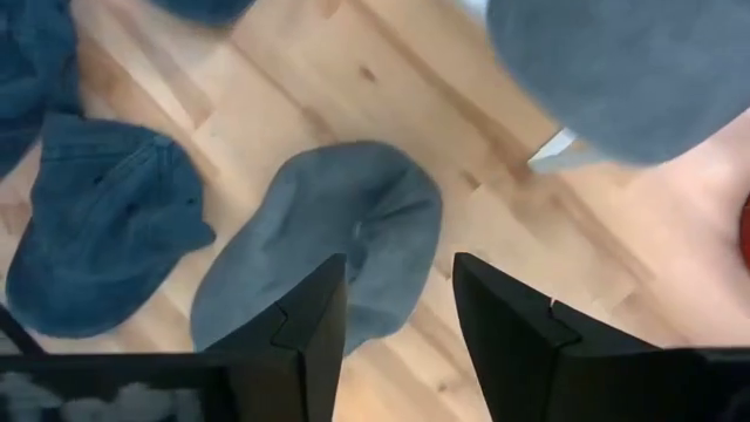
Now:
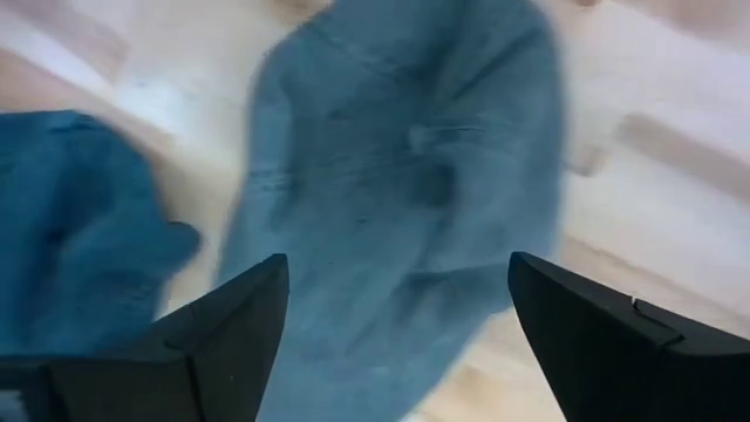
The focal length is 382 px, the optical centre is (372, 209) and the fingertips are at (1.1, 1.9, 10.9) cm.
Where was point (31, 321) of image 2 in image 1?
[100, 253]
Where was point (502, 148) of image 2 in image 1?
[393, 253]
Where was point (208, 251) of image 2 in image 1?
[214, 246]
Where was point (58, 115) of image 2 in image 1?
[160, 138]
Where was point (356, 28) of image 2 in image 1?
[344, 163]
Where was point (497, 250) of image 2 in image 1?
[376, 302]
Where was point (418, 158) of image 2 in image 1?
[353, 241]
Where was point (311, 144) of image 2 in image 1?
[301, 210]
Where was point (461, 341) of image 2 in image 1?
[349, 351]
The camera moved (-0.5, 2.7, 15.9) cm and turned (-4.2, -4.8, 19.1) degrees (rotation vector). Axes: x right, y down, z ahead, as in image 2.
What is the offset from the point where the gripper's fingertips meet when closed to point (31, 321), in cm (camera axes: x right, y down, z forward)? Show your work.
Match in image 1: (100, 253)
Lens distortion: small
Corrected for the turn = (100, 253) rotated by (4.2, 4.8, -19.1) degrees = (171, 300)
Parallax in x = 171 - 31 = 140 px
Pixels from centre = 171 - 372 = -201 px
Depth = (focal length * move right - pixels from centre * move ahead) / parallax = (382 * (-0.5) - (-201) * 15.9) / 140 = (-191 - (-3195.9)) / 140 = 3004.9 / 140 = 21.5 cm
Right of the camera: about -19.5 cm
Down from the camera: about 6.5 cm
From the fingertips = (right, down, depth) - fingertips = (-19.5, 6.5, 21.5) - (1.1, 1.9, 10.9) = (-20.6, 4.6, 10.6) cm
Between the fingers? no
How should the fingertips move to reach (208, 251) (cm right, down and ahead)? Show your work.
Match in image 1: (214, 246)
Lens distortion: small
Corrected for the turn = (214, 246) rotated by (4.2, 4.8, -19.1) degrees = (266, 260)
Parallax in x = 266 - 208 = 58 px
Pixels from centre = 266 - 372 = -106 px
Depth = (focal length * move right - pixels from centre * move ahead) / parallax = (382 * (-0.5) - (-106) * 15.9) / 58 = (-191 - (-1685.4)) / 58 = 1494.4 / 58 = 25.8 cm
Right of the camera: about -11.3 cm
Down from the camera: about 2.9 cm
From the fingertips = (right, down, depth) - fingertips = (-11.3, 2.9, 25.8) - (1.1, 1.9, 10.9) = (-12.4, 1.0, 14.9) cm
Between the fingers? no
